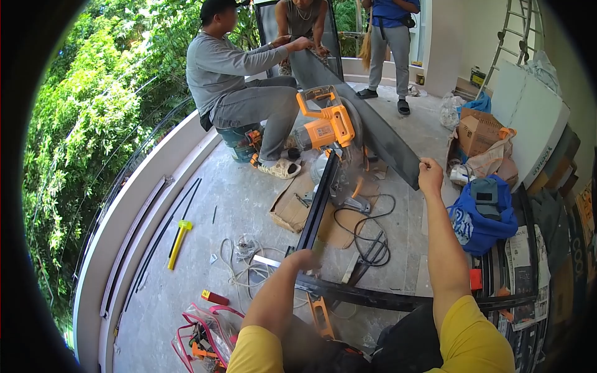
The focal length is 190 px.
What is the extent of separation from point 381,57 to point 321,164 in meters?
1.172

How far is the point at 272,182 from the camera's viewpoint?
42.61 inches

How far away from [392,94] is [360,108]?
142.0cm

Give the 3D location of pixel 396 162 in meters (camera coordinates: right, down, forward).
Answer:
(0.318, -0.105, 0.690)

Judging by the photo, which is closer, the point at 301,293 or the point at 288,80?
the point at 301,293

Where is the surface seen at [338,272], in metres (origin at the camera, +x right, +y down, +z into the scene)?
(0.095, 0.336, 0.723)

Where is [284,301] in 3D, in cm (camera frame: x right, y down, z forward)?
(-6.7, 24.1, 35.6)

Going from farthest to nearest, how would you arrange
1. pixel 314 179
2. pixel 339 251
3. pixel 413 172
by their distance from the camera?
pixel 314 179 > pixel 339 251 > pixel 413 172

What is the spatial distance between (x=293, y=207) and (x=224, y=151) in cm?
81.2

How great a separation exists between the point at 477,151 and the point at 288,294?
49.44 inches

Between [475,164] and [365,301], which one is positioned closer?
[365,301]

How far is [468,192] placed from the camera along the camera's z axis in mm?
693

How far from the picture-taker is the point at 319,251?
0.793m

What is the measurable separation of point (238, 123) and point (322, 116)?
1.668ft

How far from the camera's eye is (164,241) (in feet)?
2.755

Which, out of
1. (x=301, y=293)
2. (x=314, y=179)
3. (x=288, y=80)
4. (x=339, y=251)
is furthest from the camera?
(x=288, y=80)

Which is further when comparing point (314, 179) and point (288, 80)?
point (288, 80)

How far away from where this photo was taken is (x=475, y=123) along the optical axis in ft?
2.614

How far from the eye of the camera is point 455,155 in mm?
1015

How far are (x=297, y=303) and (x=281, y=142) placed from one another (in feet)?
2.528

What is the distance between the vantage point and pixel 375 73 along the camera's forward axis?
4.796 feet

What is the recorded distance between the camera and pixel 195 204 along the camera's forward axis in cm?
100.7

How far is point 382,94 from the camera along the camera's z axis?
5.739 feet
